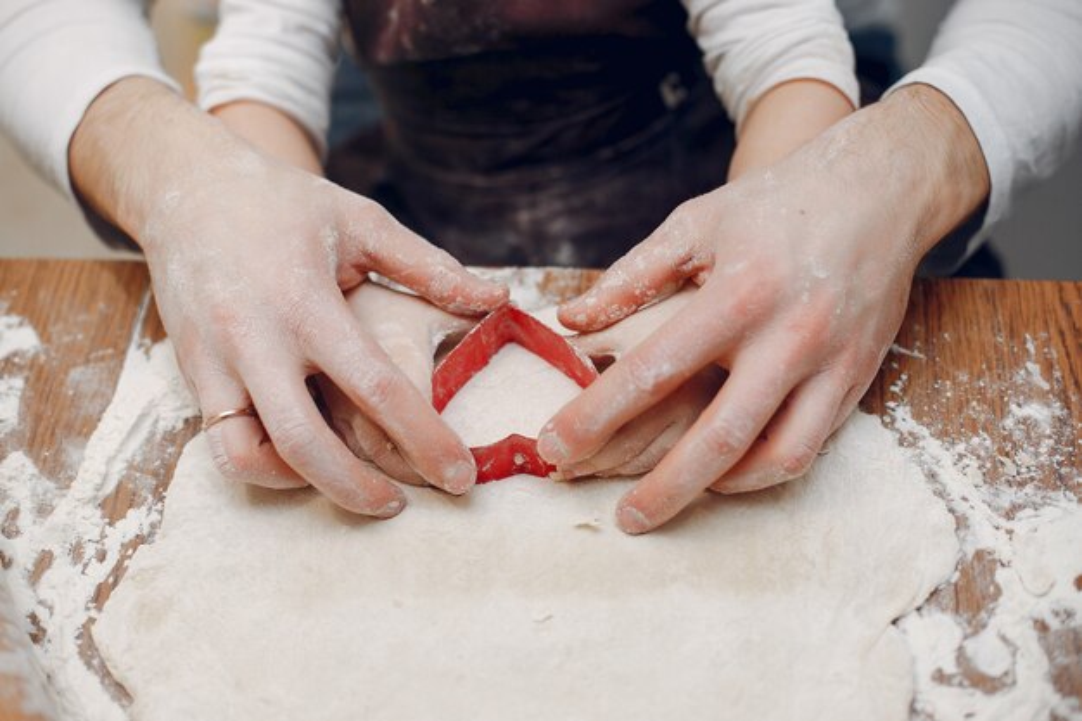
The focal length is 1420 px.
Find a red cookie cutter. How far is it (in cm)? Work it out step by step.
Location: (479, 357)
Endpoints: (498, 479), (514, 306)
Apparent size = sqrt((514 - 498)^2 + (479 - 306)^2) = 174 px
Actual size: about 6.5 cm
Depth = focal length * actual size / apparent size = 1420 * 6.5 / 174 = 53.0 cm
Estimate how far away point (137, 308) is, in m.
0.597
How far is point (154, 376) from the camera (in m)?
0.569
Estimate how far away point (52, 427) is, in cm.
55.6
